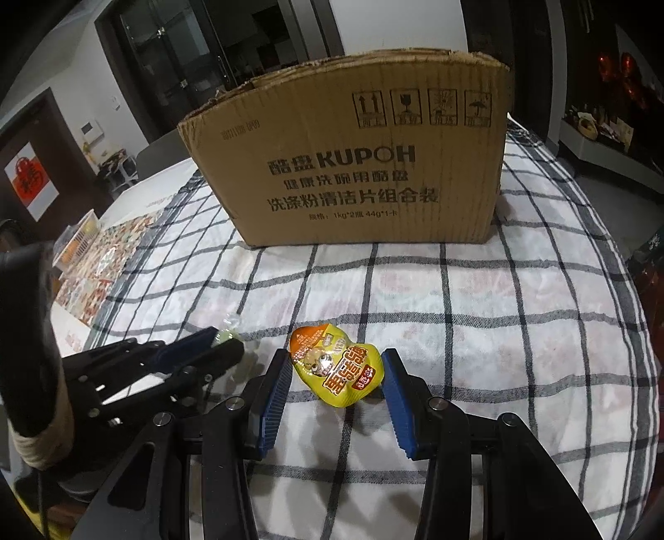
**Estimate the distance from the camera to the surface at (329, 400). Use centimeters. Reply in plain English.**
Along the camera's viewing axis, the surface at (329, 400) is 10.8 cm out.

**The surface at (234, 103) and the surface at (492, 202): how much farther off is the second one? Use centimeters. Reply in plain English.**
From the viewpoint, the surface at (492, 202) is farther than the surface at (234, 103) by approximately 3.1 cm.

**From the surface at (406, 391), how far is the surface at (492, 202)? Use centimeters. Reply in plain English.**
The distance of the surface at (406, 391) from the surface at (492, 202) is about 15.1 cm.

